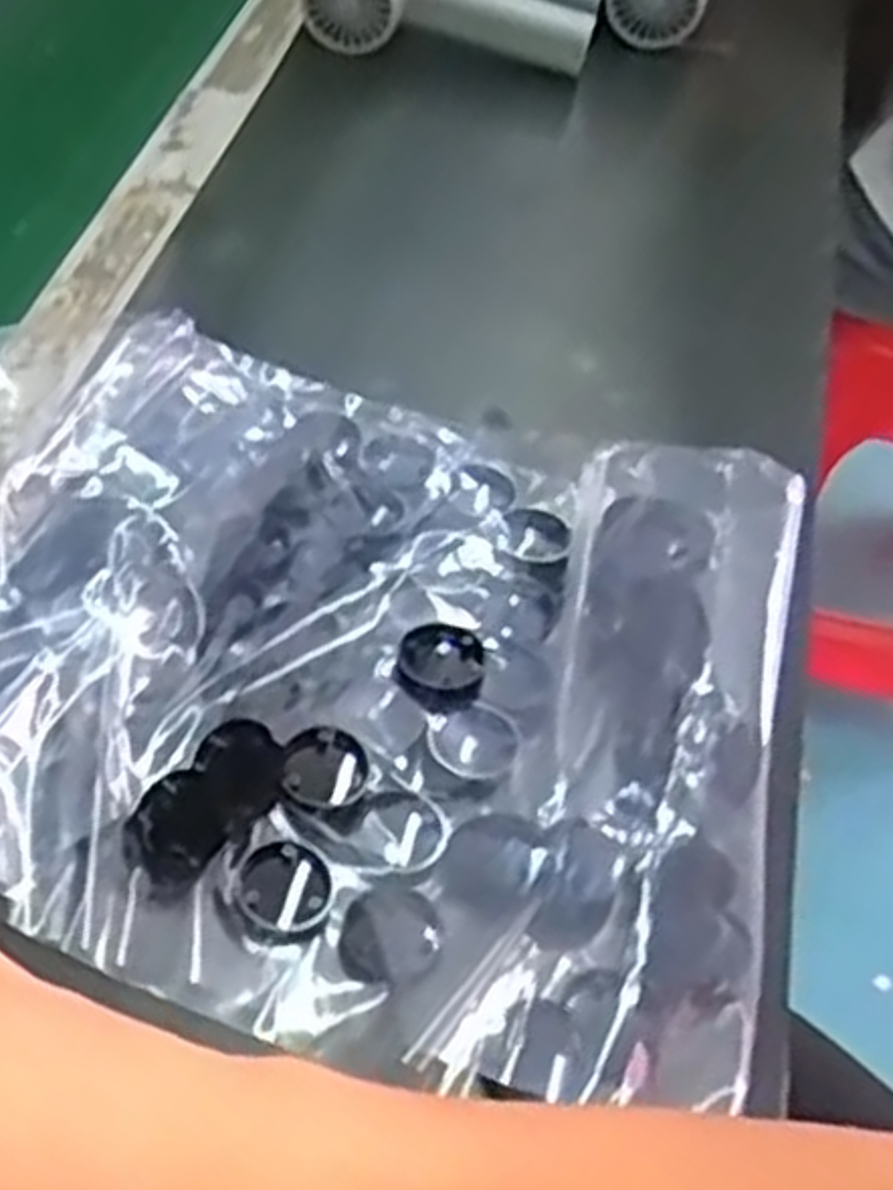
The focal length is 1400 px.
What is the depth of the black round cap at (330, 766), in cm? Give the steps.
Edges: (325, 726), (325, 816)
Physical span ~ 2.9 cm
Span in the image = 816 - 726 = 90 px
Distance from the camera = focal length * physical span / span in the image = 1400 * 2.9 / 90 = 45.1 cm
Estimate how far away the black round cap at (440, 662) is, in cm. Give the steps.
Edges: (394, 668), (485, 668)
Physical span ~ 3.2 cm
Span in the image = 485 - 394 = 91 px
Distance from the camera = focal length * physical span / span in the image = 1400 * 3.2 / 91 = 49.2 cm
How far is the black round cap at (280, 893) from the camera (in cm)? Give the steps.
Edges: (278, 841), (278, 947)
Physical span ~ 3.3 cm
Span in the image = 947 - 841 = 106 px
Distance from the camera = focal length * physical span / span in the image = 1400 * 3.3 / 106 = 43.6 cm
